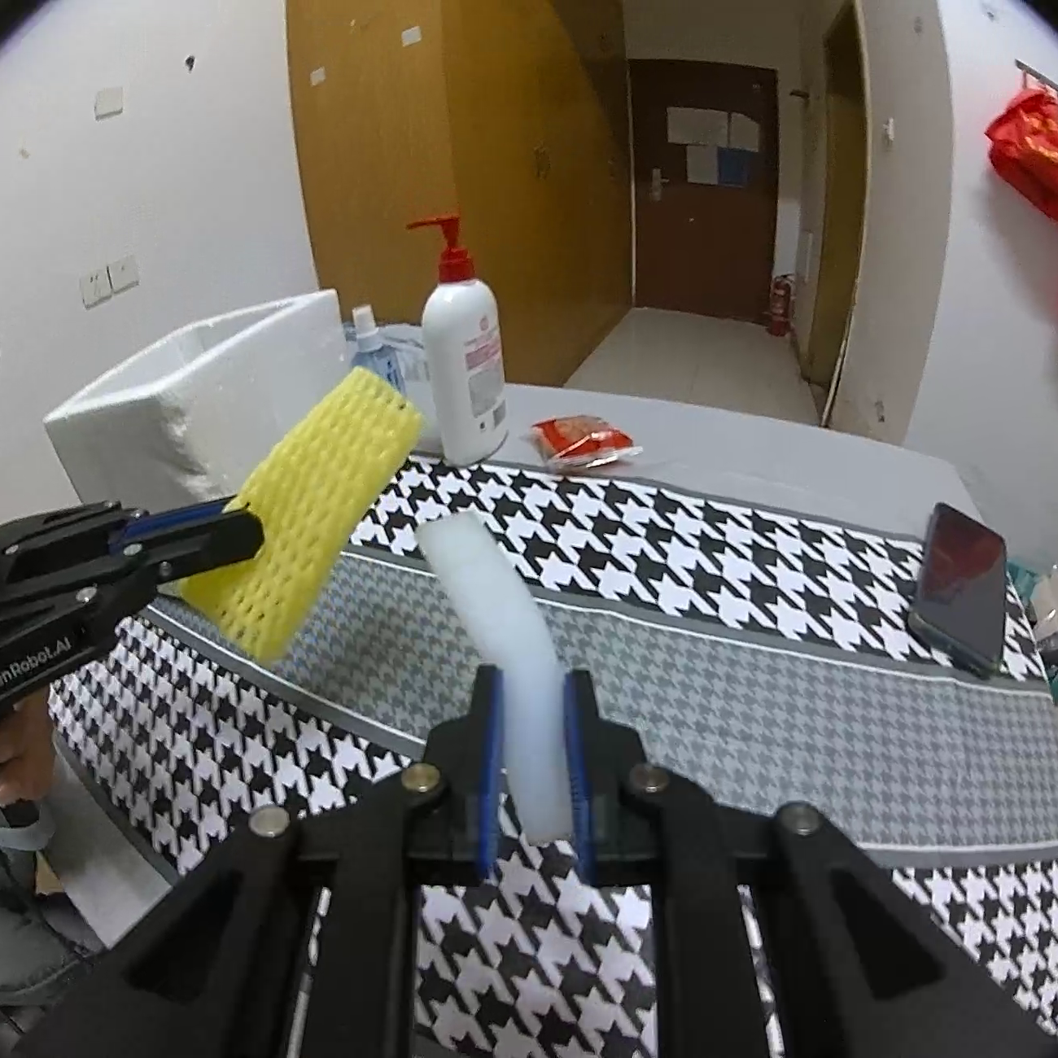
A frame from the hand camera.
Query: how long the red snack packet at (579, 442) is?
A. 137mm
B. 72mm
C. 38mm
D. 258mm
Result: B
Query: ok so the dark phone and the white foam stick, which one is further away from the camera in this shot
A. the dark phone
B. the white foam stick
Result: A
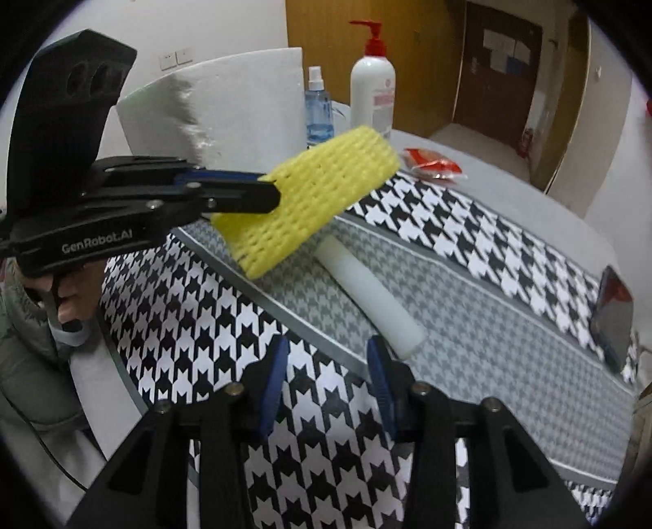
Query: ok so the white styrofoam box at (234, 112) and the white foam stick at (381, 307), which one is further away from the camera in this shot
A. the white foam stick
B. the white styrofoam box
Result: B
